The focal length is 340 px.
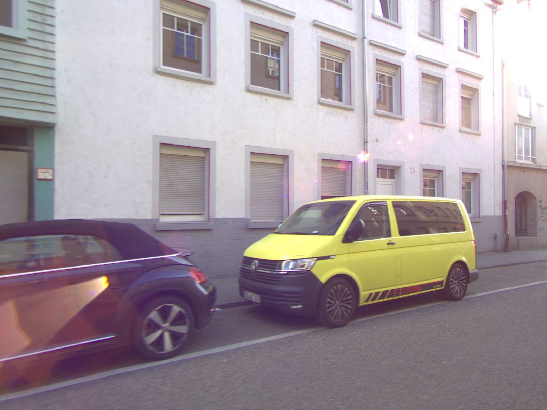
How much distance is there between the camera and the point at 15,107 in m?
5.35

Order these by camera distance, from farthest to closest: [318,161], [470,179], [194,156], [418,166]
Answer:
[470,179] → [418,166] → [318,161] → [194,156]

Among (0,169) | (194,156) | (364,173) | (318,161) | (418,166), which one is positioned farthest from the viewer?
(418,166)

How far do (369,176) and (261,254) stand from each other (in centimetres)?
632

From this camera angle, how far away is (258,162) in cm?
846

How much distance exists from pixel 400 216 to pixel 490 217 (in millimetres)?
10385

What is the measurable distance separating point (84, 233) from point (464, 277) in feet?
21.2

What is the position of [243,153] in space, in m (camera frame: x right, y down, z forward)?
(-0.72, -1.19, 8.03)

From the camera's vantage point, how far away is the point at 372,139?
1041 centimetres

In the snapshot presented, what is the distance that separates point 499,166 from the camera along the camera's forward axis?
14.2 meters

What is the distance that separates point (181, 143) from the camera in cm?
718

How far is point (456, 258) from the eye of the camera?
6.69m

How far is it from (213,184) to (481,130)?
11.4 m

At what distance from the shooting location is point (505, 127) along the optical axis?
1449 cm

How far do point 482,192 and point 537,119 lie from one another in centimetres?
542

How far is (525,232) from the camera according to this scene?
1566 centimetres

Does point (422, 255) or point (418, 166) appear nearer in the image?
point (422, 255)

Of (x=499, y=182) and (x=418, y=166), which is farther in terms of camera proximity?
(x=499, y=182)

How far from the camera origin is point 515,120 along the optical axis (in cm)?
1486

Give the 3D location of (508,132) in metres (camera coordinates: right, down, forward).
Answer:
(9.77, -2.91, 14.58)

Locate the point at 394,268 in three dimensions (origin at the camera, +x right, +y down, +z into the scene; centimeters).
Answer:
(192, 97, 548)

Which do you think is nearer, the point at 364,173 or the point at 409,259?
the point at 409,259

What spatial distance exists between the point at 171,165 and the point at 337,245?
4.18m
